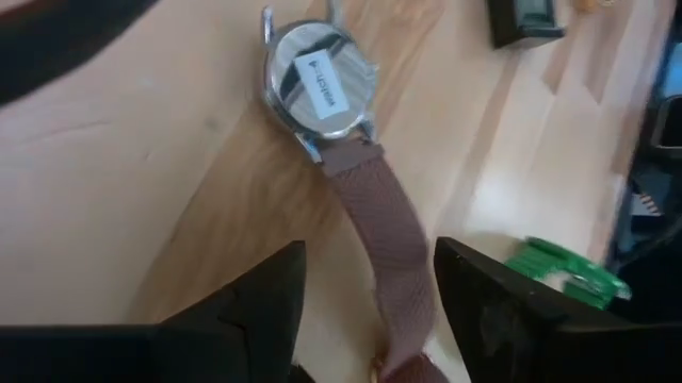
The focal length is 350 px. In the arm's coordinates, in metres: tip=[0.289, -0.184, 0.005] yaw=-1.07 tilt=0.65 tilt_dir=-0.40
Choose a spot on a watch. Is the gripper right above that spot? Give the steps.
Watch: pixel (318, 72)
Going straight down, the gripper lands at: (375, 255)
Error right in the image: about -0.020 m
Error up in the image: about 0.054 m
Image right, in the arm's axes = (cos(yaw), sin(yaw)) = (cos(-1.07), sin(-1.07)) = (0.480, -0.877)
Image up, in the arm's axes = (-sin(yaw), cos(yaw)) = (0.877, 0.480)
Move = error right * image right + error up * image up = -0.020 * (0.480, -0.877) + 0.054 * (0.877, 0.480) = (0.038, 0.043) m
Goal = tip + move = (0.289, -0.184) + (0.038, 0.043) = (0.327, -0.141) m
Distance to move = sqrt(0.038^2 + 0.043^2) = 0.057 m
Lined up (within 0.02 m)? 0.057 >= 0.02, so no
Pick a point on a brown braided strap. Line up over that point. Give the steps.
Brown braided strap: pixel (366, 184)
Going straight down, the gripper lands at: (375, 255)
Error right in the image: about -0.006 m
Error up in the image: about 0.022 m
Image right, in the arm's axes = (cos(yaw), sin(yaw)) = (cos(-1.07), sin(-1.07)) = (0.480, -0.877)
Image up, in the arm's axes = (-sin(yaw), cos(yaw)) = (0.877, 0.480)
Move = error right * image right + error up * image up = -0.006 * (0.480, -0.877) + 0.022 * (0.877, 0.480) = (0.016, 0.016) m
Goal = tip + move = (0.289, -0.184) + (0.016, 0.016) = (0.305, -0.168) m
Distance to move = sqrt(0.016^2 + 0.016^2) = 0.023 m
Lined up already (within 0.02 m)? 0.023 >= 0.02, so no
